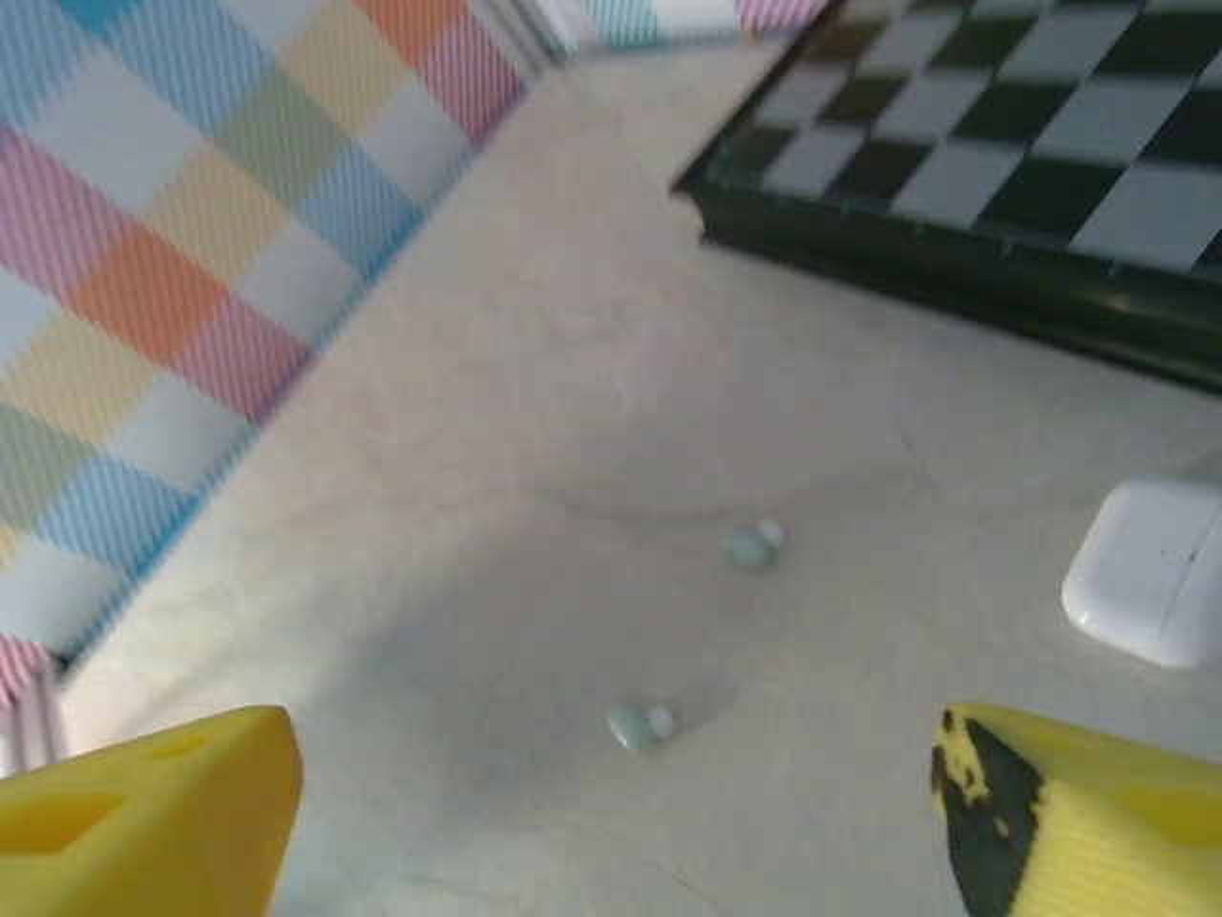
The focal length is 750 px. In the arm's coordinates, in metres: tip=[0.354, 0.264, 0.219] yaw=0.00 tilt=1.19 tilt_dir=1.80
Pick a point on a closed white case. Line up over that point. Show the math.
Closed white case: at (1152, 570)
Going straight down, the gripper lands: below the picture
Gap right in the picture ≈ 0.091 m
Gap up in the picture ≈ 0.084 m
Picture right, in the arm's axes = (cos(yaw), sin(yaw)) = (cos(0.00), sin(0.00)) = (1.000, 0.000)
Picture up, in the arm's axes = (-sin(yaw), cos(yaw)) = (0.000, 1.000)
Move = gap right × picture right + gap up × picture up = 0.091 × (1.000, 0.000) + 0.084 × (0.000, 1.000) = (0.091, 0.084) m
Target = tip + move = (0.354, 0.264) + (0.091, 0.084) = (0.445, 0.348) m
Length of the move = √(0.091² + 0.084²) = 0.124 m
Already lined up (within 0.02 m)? 0.124 ≥ 0.02, so no
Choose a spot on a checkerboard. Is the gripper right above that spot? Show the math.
Checkerboard: at (993, 153)
Going straight down, the gripper lands: below the picture
Gap right in the picture ≈ 0.106 m
Gap up in the picture ≈ 0.265 m
Picture right, in the arm's axes = (cos(yaw), sin(yaw)) = (cos(0.00), sin(0.00)) = (1.000, 0.000)
Picture up, in the arm's axes = (-sin(yaw), cos(yaw)) = (0.000, 1.000)
Move = gap right × picture right + gap up × picture up = 0.106 × (1.000, 0.000) + 0.265 × (0.000, 1.000) = (0.106, 0.265) m
Target = tip + move = (0.354, 0.264) + (0.106, 0.265) = (0.460, 0.529) m
Length of the move = √(0.106² + 0.265²) = 0.285 m
Lined up (within 0.02 m)? 0.285 ≥ 0.02, so no
